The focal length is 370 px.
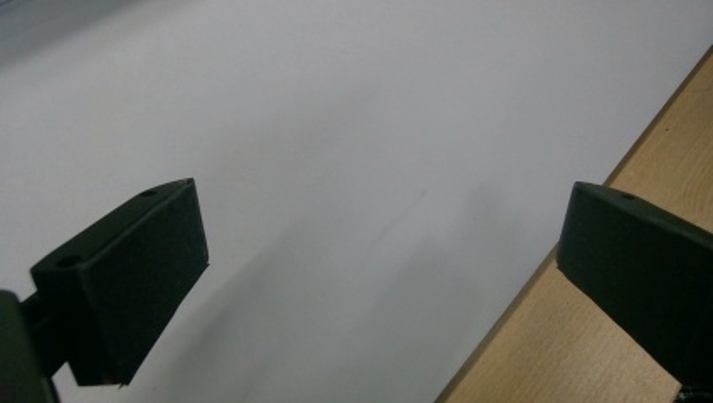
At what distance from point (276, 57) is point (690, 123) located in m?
0.195

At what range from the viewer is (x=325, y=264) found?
4.82 inches

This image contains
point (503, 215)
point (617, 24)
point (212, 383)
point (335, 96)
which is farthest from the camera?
point (617, 24)

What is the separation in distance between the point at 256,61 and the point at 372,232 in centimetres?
9.5

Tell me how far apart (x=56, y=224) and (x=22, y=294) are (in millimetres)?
24

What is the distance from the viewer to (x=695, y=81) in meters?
0.181

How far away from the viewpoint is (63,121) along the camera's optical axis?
5.67 inches

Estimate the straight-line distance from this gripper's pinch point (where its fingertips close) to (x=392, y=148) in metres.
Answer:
0.040

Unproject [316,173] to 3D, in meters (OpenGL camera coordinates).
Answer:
(-0.015, 0.011, -0.138)

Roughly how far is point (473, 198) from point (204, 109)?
0.113 meters

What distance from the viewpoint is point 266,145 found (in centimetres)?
14.3

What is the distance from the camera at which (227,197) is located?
132mm

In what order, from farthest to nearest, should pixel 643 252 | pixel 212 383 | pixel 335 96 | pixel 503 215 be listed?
pixel 335 96
pixel 503 215
pixel 212 383
pixel 643 252

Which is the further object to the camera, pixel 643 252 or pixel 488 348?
pixel 488 348

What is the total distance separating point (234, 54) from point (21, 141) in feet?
0.292

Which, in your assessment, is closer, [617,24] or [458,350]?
[458,350]

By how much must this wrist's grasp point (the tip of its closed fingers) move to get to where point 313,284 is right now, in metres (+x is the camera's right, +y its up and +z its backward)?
(-0.024, -0.025, -0.008)

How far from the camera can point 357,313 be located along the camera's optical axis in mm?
116

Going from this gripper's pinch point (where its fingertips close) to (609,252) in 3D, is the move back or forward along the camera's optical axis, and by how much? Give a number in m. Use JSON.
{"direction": "back", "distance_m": 0.040}

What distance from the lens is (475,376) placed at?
0.389ft

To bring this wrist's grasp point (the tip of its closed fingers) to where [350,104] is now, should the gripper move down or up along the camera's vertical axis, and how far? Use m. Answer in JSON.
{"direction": "up", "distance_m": 0.043}

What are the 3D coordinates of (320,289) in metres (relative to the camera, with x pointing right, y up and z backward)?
(-0.012, -0.029, -0.119)

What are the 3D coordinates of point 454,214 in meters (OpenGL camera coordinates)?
(0.036, -0.004, -0.133)

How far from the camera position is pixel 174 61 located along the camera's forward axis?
160 mm

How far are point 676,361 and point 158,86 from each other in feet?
0.598

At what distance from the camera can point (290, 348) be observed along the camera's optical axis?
11.0 centimetres
